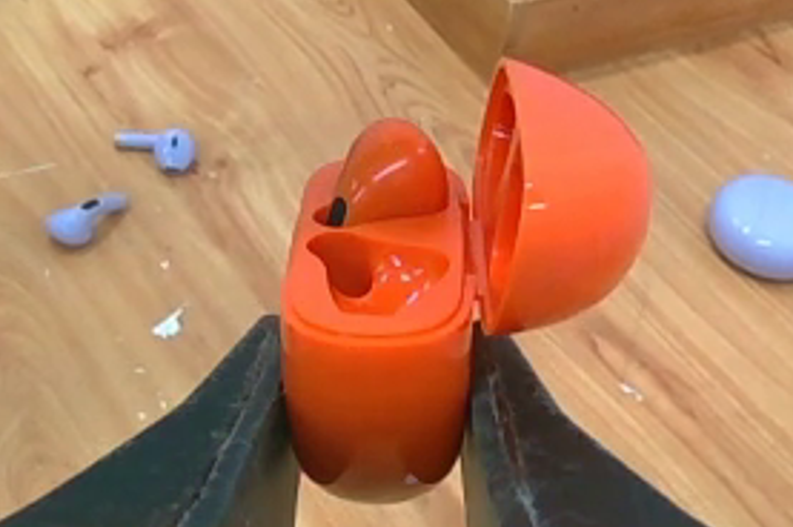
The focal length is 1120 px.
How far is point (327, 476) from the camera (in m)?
0.12
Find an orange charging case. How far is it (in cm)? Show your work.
Position in the image: (387, 296)
Edge pixels: (290, 425), (587, 94)
Size in pixels = sqrt((587 - 290)**2 + (425 - 94)**2) = 445 px
Actual size ~ 4.9 cm
Distance from the camera = focal length * actual size / size in pixels = 1120 * 4.9 / 445 = 12.3 cm
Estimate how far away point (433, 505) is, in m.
0.34
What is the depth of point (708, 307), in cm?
42.4
